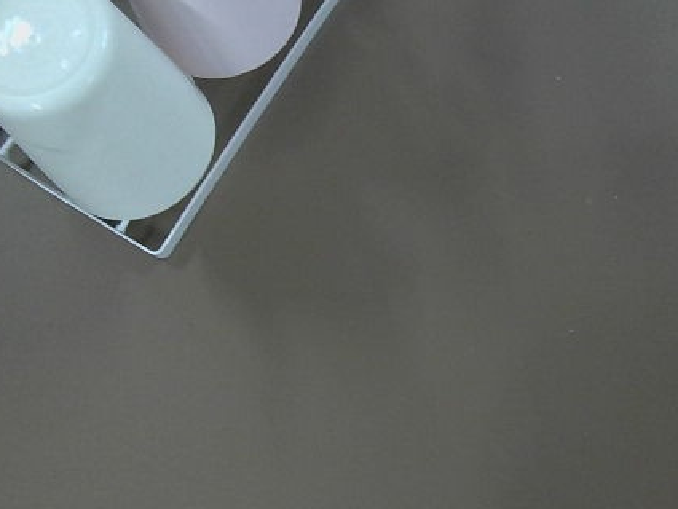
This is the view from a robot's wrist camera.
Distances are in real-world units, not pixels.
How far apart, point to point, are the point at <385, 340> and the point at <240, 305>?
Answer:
Approximately 83 millimetres
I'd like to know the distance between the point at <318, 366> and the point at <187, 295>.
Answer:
Approximately 83 millimetres
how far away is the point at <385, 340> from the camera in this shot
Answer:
Approximately 404 millimetres
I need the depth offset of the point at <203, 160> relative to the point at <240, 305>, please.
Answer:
Approximately -97 millimetres
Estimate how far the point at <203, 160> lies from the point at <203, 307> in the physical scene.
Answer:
Approximately 122 millimetres
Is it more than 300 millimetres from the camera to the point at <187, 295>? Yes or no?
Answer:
Yes
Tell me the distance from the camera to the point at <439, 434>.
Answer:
Approximately 393 millimetres
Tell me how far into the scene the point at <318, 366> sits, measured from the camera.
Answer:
Approximately 404 millimetres
